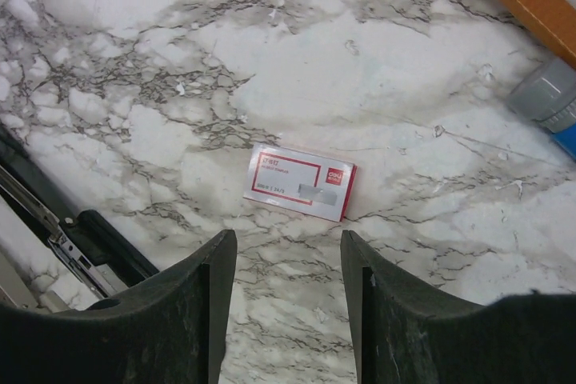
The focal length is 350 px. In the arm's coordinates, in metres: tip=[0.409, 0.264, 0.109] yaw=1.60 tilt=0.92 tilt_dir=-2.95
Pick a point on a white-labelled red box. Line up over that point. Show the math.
White-labelled red box: pixel (301, 182)
Going straight down, the gripper lands at: (323, 225)
Gap right in the image ≈ -0.013 m
Gap up in the image ≈ 0.029 m
Image right, in the arm's axes = (cos(yaw), sin(yaw)) = (cos(1.60), sin(1.60)) = (-0.029, 1.000)
Image up, in the arm's axes = (-sin(yaw), cos(yaw)) = (-1.000, -0.029)
Move = gap right × image right + gap up × image up = -0.013 × (-0.029, 1.000) + 0.029 × (-1.000, -0.029) = (-0.029, -0.014) m
Target = tip + move = (0.409, 0.264) + (-0.029, -0.014) = (0.380, 0.250) m
Length of the move = √((-0.029)² + (-0.014)²) = 0.032 m
Lined up already (within 0.02 m)? 0.032 ≥ 0.02, so no
